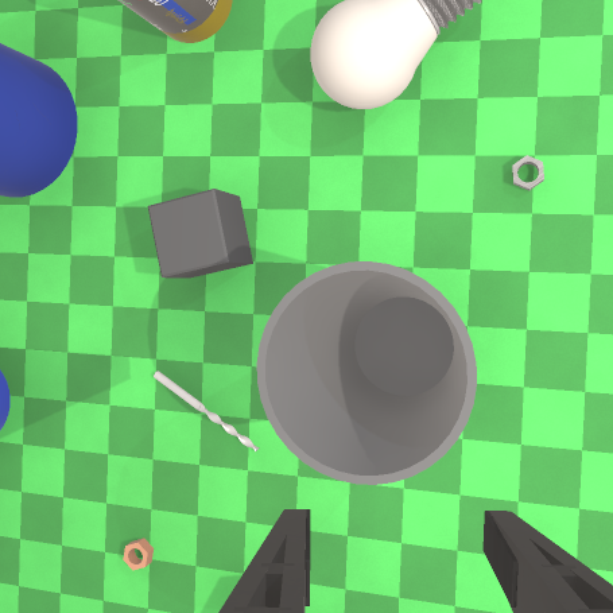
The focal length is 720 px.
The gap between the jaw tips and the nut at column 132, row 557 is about 276 mm.
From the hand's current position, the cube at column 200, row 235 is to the left.
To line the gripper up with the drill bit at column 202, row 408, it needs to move 70 mm to the left.
